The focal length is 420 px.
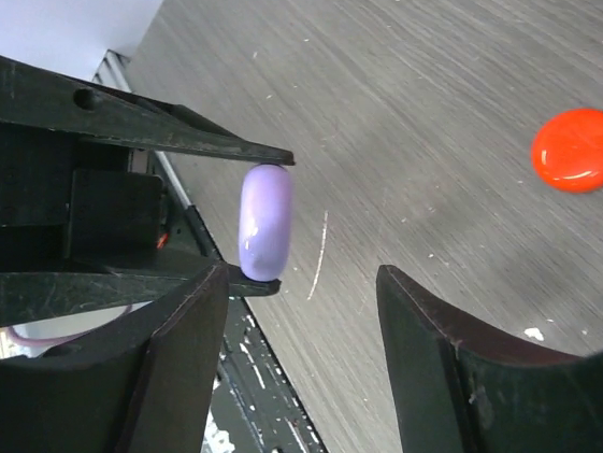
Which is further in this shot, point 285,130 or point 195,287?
point 285,130

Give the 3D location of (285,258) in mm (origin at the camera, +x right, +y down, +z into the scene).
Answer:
(-6, 13, 165)

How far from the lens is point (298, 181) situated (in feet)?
1.283

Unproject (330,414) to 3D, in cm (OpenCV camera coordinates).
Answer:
(2.4, 15.5, 34.8)

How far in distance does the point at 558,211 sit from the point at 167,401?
0.258 meters

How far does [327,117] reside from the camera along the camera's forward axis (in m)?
0.376

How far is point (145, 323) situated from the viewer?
3.54 inches

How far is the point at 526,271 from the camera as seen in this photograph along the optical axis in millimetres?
267

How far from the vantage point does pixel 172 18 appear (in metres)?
0.548

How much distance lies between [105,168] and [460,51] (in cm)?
25.5

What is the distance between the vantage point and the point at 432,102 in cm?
31.6

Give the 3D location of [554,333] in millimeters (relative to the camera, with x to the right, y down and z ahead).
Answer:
(155, 65, 254)

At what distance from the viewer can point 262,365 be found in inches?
15.65

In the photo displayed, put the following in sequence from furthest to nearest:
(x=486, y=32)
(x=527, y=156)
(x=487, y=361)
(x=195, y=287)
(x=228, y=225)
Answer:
(x=228, y=225) → (x=486, y=32) → (x=527, y=156) → (x=195, y=287) → (x=487, y=361)

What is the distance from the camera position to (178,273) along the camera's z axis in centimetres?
17.3

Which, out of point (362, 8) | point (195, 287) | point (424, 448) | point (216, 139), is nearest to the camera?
point (424, 448)

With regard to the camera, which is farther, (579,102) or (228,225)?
(228,225)

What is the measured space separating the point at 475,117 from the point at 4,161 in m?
0.276

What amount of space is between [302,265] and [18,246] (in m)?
0.237

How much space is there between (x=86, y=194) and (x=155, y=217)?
1.53 inches

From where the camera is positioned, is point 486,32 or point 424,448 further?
point 486,32

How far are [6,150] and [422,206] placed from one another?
25.5cm

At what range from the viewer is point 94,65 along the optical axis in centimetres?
65.0
